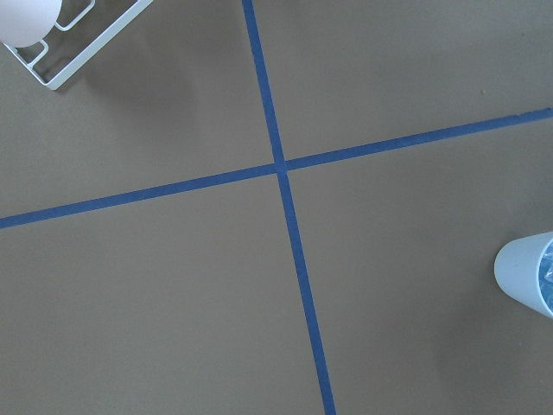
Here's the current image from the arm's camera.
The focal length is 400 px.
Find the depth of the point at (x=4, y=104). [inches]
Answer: 15.5 inches
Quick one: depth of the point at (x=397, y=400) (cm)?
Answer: 37.3 centimetres
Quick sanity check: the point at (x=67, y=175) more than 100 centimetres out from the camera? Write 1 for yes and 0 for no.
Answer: 0
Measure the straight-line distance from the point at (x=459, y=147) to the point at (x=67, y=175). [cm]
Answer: 37.8 centimetres
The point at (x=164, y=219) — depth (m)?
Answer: 0.385 metres
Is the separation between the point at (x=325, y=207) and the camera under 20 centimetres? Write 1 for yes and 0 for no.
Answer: 0
